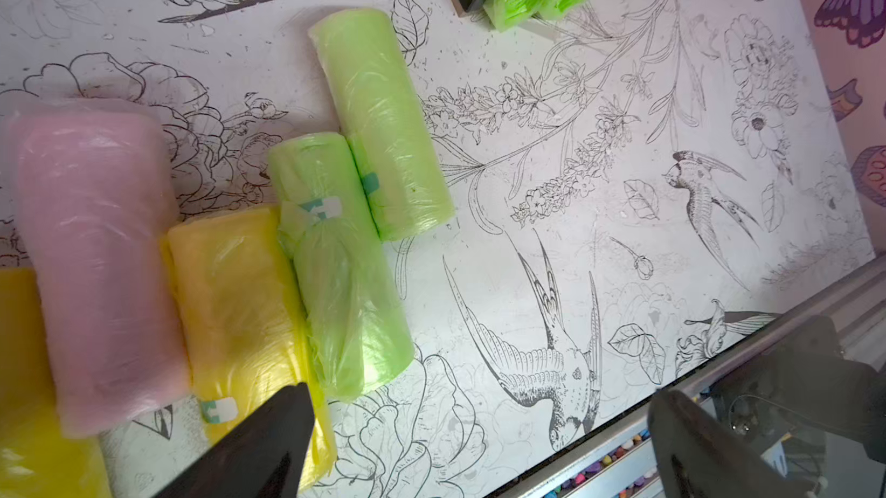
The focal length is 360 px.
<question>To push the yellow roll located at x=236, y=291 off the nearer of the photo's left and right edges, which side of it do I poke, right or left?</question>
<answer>right</answer>
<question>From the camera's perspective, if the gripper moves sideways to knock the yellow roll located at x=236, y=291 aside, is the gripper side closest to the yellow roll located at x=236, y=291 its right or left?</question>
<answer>left</answer>
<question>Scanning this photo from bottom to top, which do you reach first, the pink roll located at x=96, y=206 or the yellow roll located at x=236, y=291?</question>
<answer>the yellow roll</answer>
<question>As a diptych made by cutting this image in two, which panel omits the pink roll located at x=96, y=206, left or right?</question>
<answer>right</answer>
